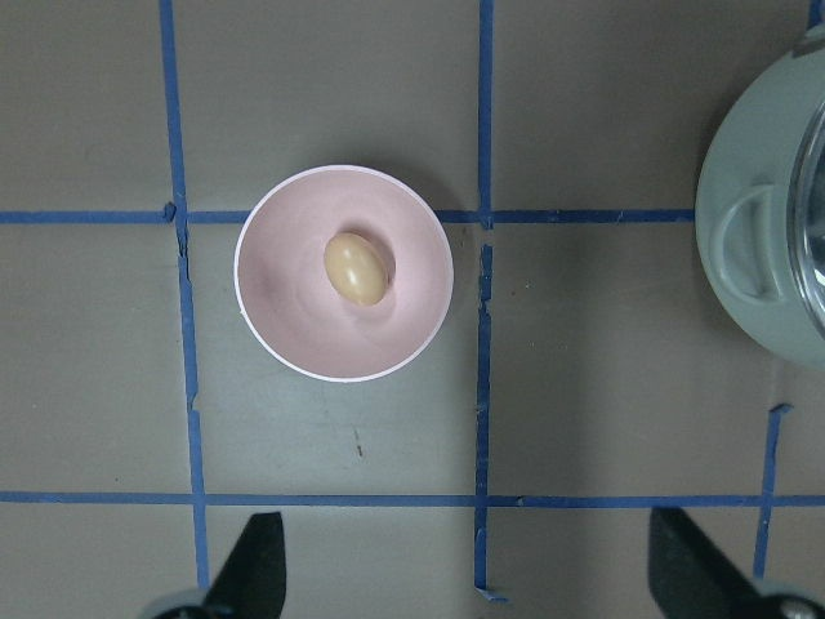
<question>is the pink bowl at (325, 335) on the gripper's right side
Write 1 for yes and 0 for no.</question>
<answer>0</answer>
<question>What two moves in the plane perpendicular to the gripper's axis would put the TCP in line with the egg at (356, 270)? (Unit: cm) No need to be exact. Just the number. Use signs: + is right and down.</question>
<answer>[-6, -6]</answer>
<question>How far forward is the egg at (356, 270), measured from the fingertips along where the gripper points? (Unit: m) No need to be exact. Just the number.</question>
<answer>0.28</answer>
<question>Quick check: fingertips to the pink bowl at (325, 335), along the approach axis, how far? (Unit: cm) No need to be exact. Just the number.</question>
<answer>30</answer>
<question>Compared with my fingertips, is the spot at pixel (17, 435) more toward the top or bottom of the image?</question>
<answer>top</answer>
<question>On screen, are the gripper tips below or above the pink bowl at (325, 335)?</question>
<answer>below</answer>
